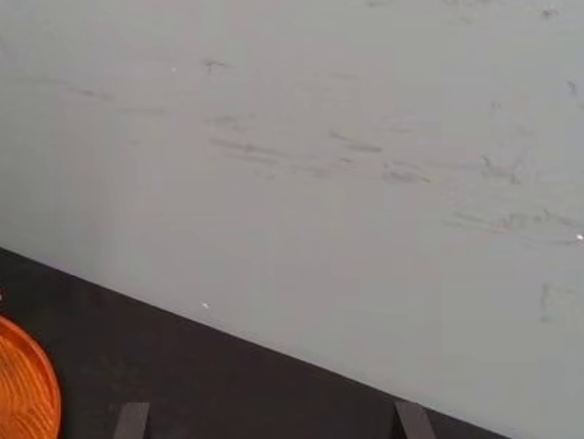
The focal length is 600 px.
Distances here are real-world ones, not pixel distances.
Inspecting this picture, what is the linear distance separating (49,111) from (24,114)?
31 mm

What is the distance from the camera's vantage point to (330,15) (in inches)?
16.67

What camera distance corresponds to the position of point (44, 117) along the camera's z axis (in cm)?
54.9

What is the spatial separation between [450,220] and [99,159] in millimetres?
312

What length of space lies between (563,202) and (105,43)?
377 millimetres

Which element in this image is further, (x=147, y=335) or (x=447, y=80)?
(x=147, y=335)

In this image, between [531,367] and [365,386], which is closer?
[531,367]

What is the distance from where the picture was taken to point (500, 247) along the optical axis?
41.5cm

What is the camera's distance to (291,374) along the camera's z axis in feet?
1.549

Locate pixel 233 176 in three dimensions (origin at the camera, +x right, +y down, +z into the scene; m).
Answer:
(-0.048, -0.035, 0.485)

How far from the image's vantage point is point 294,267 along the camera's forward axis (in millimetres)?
483

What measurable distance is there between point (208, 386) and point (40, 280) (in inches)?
8.91

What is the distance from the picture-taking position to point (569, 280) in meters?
0.402

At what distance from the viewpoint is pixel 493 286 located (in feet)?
1.391

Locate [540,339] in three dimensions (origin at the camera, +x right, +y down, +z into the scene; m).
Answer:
(0.171, 0.084, 0.419)

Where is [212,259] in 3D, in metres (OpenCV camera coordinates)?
(-0.069, 0.035, 0.513)

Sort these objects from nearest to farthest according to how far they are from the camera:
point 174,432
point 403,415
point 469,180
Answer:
point 403,415
point 174,432
point 469,180

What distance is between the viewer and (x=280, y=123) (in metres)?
0.458

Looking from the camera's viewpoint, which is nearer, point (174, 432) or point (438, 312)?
point (174, 432)

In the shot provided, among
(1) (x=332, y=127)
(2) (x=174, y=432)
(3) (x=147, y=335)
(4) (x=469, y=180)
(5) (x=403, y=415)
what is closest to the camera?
(5) (x=403, y=415)

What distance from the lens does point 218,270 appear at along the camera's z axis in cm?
51.3

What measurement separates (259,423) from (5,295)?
27.2 cm

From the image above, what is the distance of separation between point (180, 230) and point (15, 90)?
21.6 centimetres
